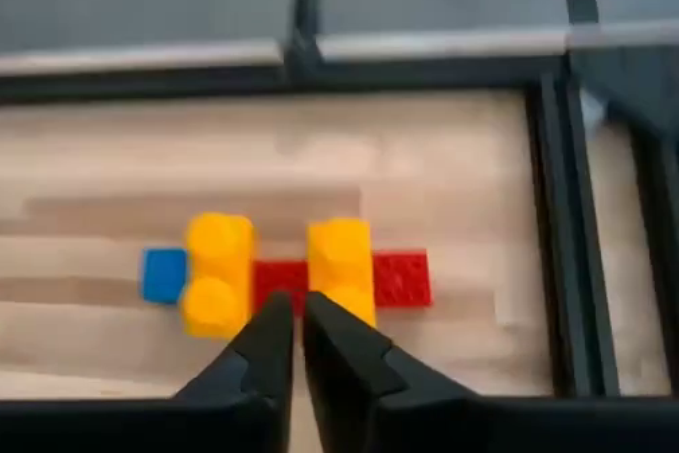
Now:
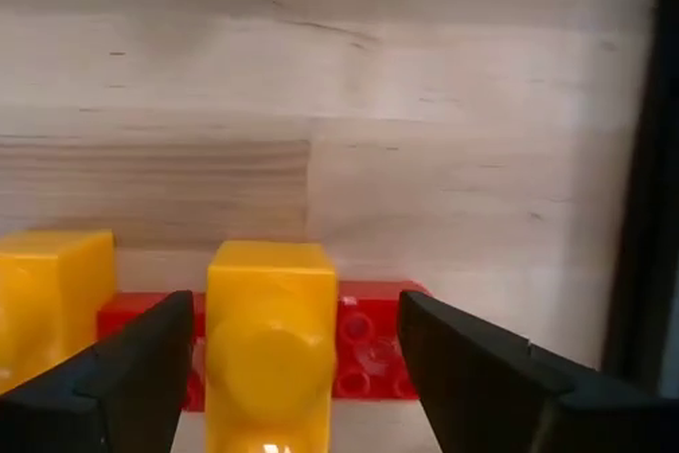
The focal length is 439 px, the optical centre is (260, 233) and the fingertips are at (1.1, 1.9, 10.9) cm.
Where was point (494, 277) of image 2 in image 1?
[464, 248]
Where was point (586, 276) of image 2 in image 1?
[520, 247]
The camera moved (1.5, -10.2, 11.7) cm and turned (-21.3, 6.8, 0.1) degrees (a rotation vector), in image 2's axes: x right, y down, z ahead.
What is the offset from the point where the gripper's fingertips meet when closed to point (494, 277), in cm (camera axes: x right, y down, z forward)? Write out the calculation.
Same point in image 1: (464, 248)
Lens distortion: small
Without the rotation = (464, 248) rotated by (21.3, -6.8, -0.1) degrees = (413, 82)
Disparity in y = 82 - 277 = -195 px
Pixels from centre = 82 - 233 = -151 px
Depth = (focal length × move down - pixels from centre × move ahead) / disparity = (439 × (-10.2) - (-151) × 11.7) / (-195) = (-4477.8 - (-1766.7)) / (-195) = -2711.1 / (-195) = 13.9 cm
Right of the camera = (x - centre x) × depth / focal length = (494 - 260) × 13.9 / 439 = 7.4 cm
Down from the camera = (y - centre y) × depth / focal length = (277 - 233) × 13.9 / 439 = 1.4 cm
From the fingertips = (right, down, depth) - fingertips = (7.4, 1.4, 13.9) - (1.1, 1.9, 10.9) = (6.3, -0.5, 3.0) cm
Would closing now pinch that exact spot? no
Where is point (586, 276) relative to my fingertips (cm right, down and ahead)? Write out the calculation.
Same point in image 1: (520, 247)
Lens distortion: small
Without the rotation = (520, 247) rotated by (21.3, -6.8, -0.1) degrees = (466, 82)
Disparity in y = 82 - 276 = -194 px
Pixels from centre = 82 - 233 = -151 px
Depth = (focal length × move down - pixels from centre × move ahead) / disparity = (439 × (-10.2) - (-151) × 11.7) / (-194) = (-4477.8 - (-1766.7)) / (-194) = -2711.1 / (-194) = 14.0 cm
Right of the camera = (x - centre x) × depth / focal length = (586 - 260) × 14.0 / 439 = 10.4 cm
Down from the camera = (y - centre y) × depth / focal length = (276 - 233) × 14.0 / 439 = 1.4 cm
From the fingertips = (right, down, depth) - fingertips = (10.4, 1.4, 14.0) - (1.1, 1.9, 10.9) = (9.3, -0.5, 3.1) cm
Would closing now pinch that exact spot? no
